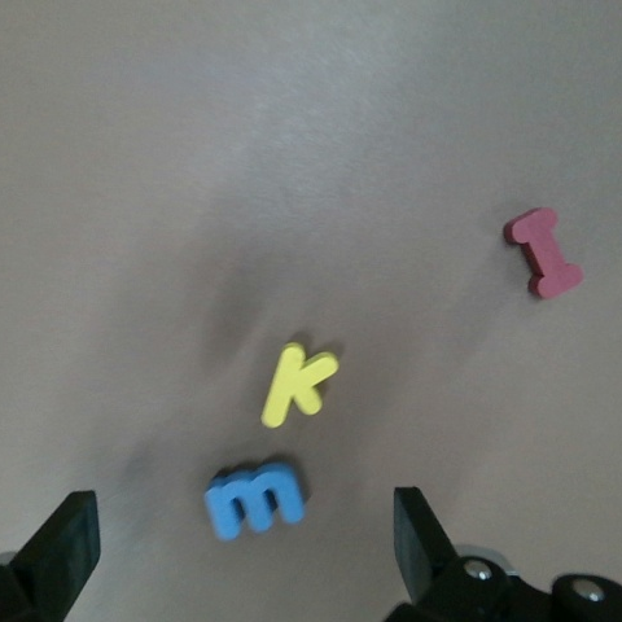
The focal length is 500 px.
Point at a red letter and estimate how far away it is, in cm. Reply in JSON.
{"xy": [543, 253], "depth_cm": 18.7}
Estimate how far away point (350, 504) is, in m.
0.213
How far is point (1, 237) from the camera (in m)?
0.196
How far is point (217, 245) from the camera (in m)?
0.195
